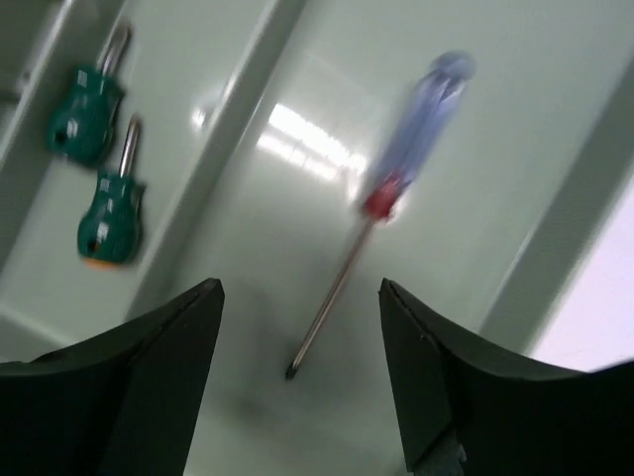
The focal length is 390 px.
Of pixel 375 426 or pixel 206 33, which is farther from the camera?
pixel 206 33

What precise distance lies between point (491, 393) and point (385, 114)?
0.526 feet

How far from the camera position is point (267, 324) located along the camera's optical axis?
0.20 meters

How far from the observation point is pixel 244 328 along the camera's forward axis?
205 millimetres

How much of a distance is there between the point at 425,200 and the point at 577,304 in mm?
116

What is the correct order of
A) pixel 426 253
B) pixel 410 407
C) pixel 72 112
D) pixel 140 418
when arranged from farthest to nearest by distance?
pixel 72 112 → pixel 426 253 → pixel 410 407 → pixel 140 418

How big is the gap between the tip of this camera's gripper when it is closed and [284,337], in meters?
0.07

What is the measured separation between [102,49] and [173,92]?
51mm

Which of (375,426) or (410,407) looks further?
(375,426)

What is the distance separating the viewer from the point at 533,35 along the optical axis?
18.8cm

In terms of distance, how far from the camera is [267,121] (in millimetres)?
191

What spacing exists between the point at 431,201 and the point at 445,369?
0.440ft

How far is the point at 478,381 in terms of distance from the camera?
61 mm

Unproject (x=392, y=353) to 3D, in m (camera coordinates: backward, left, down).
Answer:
(-0.127, -0.025, 0.036)

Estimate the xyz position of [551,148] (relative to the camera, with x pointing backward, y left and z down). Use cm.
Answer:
(-19.5, -11.8, -4.8)

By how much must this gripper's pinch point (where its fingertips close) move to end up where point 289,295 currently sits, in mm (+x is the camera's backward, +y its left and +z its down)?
(-54, 8, 10)

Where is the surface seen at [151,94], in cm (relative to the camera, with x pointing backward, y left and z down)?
(-24.7, 10.7, -9.6)

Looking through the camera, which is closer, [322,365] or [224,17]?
[322,365]

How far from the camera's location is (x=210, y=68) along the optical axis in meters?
0.24

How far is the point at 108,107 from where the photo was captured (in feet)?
0.77

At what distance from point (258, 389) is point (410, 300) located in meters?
0.12

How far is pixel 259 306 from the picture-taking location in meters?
0.20

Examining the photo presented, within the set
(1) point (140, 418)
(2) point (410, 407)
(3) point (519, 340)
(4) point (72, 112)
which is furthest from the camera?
(4) point (72, 112)

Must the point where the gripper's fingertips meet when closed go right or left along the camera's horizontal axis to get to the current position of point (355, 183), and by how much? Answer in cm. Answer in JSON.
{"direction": "right", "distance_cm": 2.5}

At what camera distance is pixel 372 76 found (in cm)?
18.9

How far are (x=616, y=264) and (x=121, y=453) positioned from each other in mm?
258

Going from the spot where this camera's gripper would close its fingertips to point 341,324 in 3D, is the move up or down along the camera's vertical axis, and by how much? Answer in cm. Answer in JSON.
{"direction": "down", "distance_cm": 2.6}
